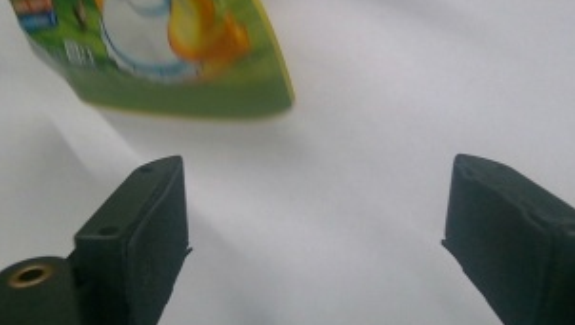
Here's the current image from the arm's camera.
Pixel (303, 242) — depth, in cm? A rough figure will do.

About 18 centimeters.

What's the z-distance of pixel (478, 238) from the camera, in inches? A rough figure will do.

About 4 inches.

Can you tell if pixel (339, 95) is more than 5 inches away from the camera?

Yes.

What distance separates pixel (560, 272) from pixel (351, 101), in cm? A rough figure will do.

About 18 centimeters.

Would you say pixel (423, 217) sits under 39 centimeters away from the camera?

Yes.

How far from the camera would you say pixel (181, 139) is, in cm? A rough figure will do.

About 22 centimeters.

